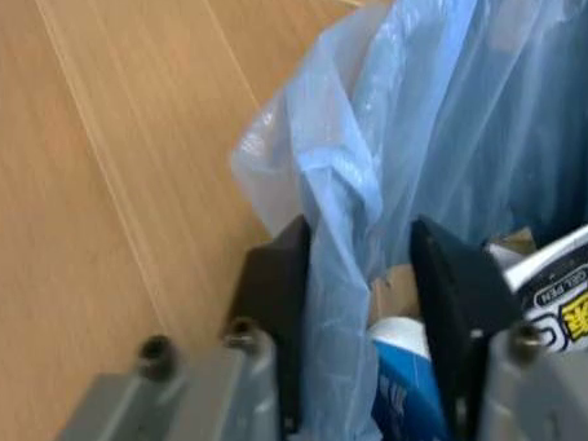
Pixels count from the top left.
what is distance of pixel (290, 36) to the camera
16.7 inches
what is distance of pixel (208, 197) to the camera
15.0 inches
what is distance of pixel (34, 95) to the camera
16.1 inches
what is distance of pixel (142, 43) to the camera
16.6 inches
